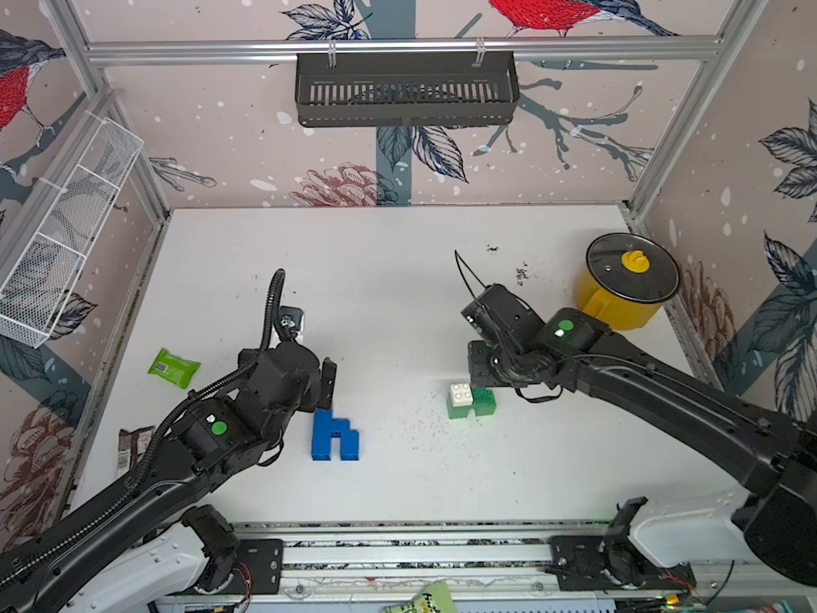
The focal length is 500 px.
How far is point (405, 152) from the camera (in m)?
1.16
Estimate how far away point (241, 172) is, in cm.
120.3
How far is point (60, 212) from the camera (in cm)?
90.0
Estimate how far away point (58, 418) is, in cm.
88.9
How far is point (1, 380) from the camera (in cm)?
76.9
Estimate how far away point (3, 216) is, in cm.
77.5
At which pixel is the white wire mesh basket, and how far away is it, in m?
(29, 307), 0.731 m
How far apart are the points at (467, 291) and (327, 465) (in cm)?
43.3
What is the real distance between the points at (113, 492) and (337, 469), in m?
0.44
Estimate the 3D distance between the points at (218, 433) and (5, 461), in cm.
48.2
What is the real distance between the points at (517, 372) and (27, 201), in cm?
75.2
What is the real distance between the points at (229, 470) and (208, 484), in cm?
2.3
